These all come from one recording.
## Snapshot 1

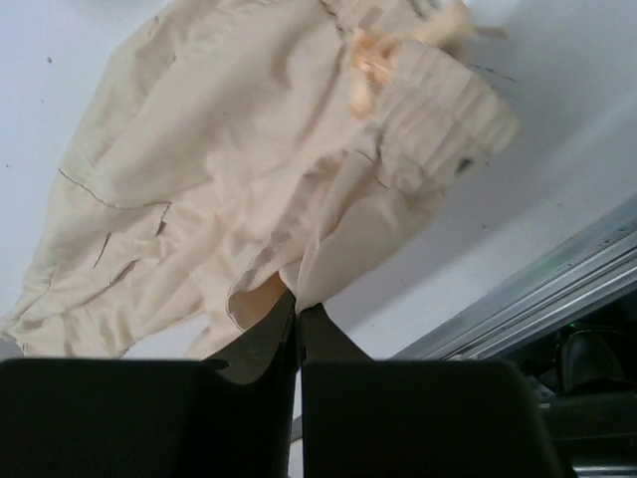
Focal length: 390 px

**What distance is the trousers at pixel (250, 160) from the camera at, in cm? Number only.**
32.1

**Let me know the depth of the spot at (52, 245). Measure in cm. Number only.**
44.8

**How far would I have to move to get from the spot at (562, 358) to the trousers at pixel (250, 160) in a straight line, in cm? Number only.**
29.1

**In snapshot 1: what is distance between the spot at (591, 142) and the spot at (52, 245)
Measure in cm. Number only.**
53.0

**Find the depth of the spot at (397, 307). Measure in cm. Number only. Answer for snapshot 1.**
38.5

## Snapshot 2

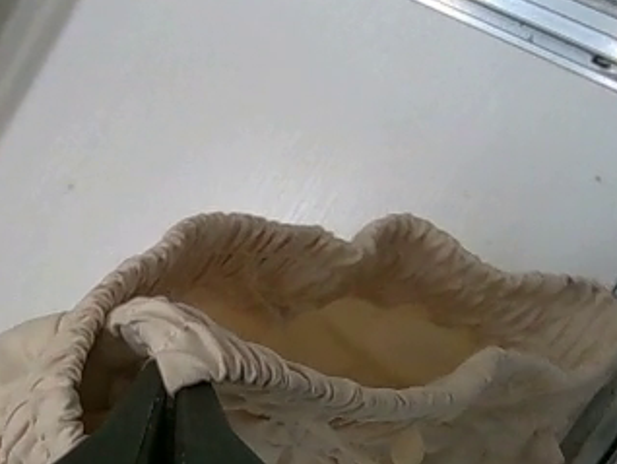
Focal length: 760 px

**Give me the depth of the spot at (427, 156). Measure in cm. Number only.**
41.9

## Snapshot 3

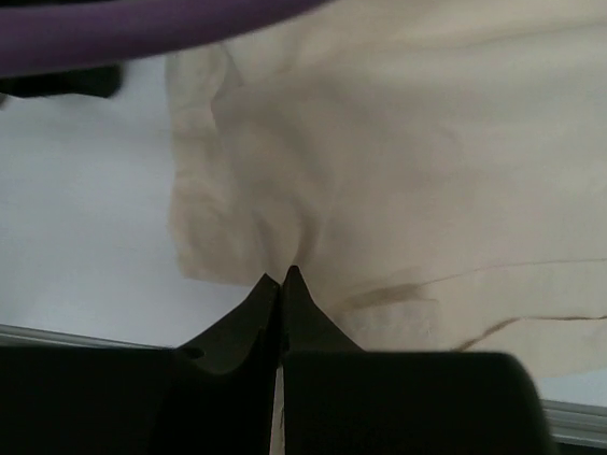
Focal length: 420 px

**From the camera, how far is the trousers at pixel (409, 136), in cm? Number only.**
25.0

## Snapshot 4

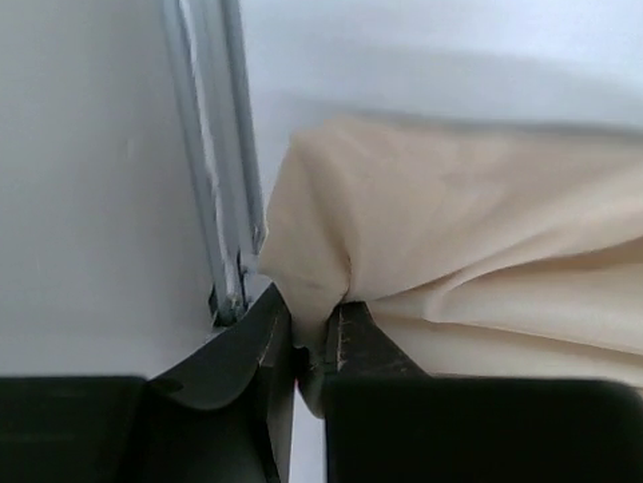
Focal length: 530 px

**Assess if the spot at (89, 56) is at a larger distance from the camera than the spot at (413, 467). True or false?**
true

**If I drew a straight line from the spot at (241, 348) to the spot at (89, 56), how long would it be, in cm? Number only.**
24.6

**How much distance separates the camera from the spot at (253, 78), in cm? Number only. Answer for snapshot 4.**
28.0

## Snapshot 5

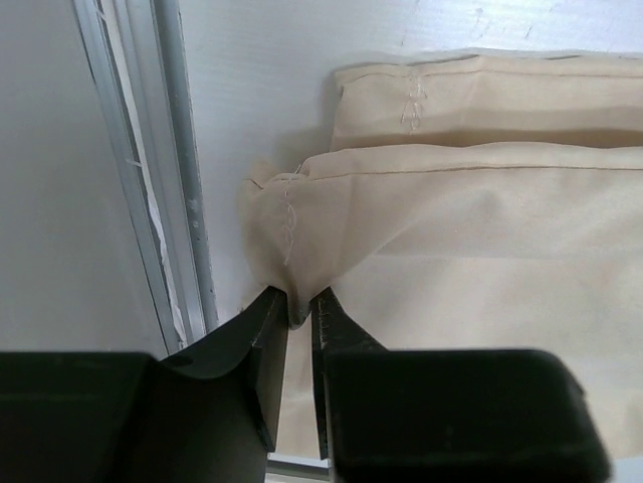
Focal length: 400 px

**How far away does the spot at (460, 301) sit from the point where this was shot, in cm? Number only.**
16.6

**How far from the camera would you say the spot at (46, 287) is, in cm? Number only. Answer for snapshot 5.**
17.9

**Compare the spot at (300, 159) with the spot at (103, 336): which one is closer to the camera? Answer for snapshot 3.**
spot at (300, 159)

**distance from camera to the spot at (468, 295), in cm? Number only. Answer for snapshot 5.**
16.4

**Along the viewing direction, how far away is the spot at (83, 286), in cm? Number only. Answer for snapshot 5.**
20.1

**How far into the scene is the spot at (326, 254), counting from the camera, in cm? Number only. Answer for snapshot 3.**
28.5

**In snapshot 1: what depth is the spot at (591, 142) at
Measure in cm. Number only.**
25.1

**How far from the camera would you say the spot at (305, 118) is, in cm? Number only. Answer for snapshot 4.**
28.9

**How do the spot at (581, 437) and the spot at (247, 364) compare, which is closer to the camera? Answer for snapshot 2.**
spot at (247, 364)

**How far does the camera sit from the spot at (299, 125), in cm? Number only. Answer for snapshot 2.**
44.1

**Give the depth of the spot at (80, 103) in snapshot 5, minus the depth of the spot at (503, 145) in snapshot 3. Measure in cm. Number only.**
-7.8

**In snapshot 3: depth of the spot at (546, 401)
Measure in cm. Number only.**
38.6

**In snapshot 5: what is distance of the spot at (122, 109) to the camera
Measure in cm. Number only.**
18.7

